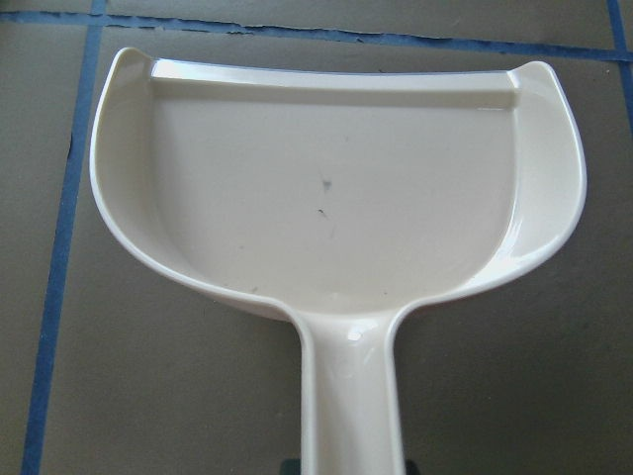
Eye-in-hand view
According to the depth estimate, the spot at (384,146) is 25.3 cm from the camera.
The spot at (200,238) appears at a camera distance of 23.5 cm.
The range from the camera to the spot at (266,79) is 25.7 cm.
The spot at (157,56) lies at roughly 31.6 cm from the camera.
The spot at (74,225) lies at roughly 28.4 cm from the camera.
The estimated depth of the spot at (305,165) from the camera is 24.7 cm.
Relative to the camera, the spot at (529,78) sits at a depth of 27.8 cm.
